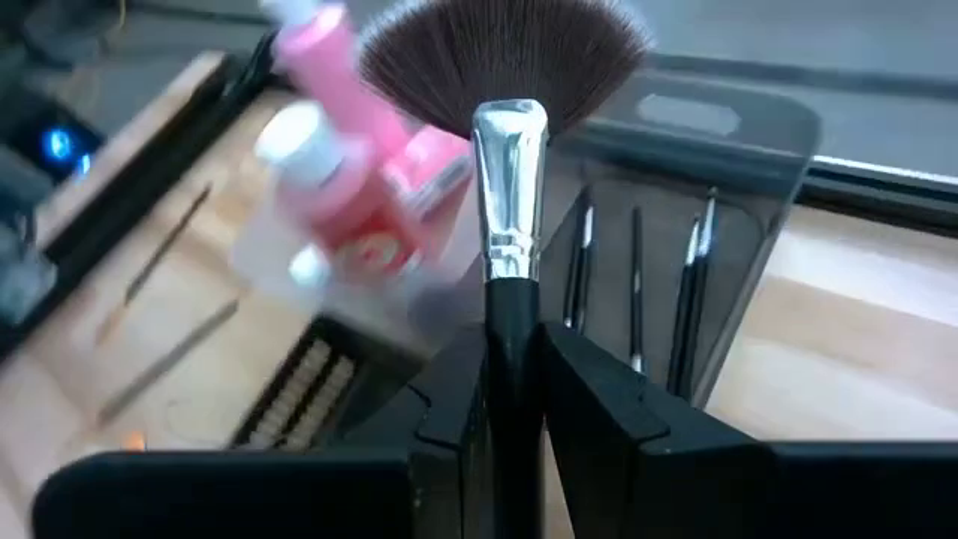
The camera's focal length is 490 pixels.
If you had to move the thin black paintbrush at column 636, row 223 by hand to line it up with the gripper, which sideways direction in the image would you move it?
=> left
In the camera image, is the black fan brush at column 500, row 68 up or down from the thin black paintbrush at column 636, row 223?
=> up
In camera depth, does carrying the black fan brush at column 500, row 68 to the thin black paintbrush at column 636, row 223 take it farther from the lens or closer to the lens?
=> farther
